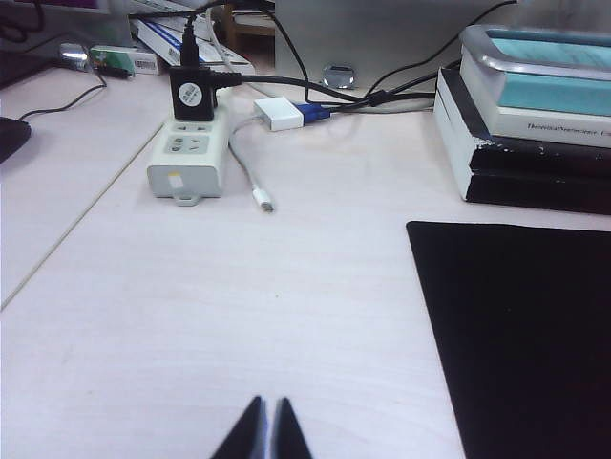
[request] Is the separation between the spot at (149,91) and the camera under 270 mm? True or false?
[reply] false
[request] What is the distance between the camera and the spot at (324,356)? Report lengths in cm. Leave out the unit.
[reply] 25.3
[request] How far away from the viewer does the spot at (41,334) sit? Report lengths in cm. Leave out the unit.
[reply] 25.6
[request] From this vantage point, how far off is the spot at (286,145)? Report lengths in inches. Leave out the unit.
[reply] 18.2
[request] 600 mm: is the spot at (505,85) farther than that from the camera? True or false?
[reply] false
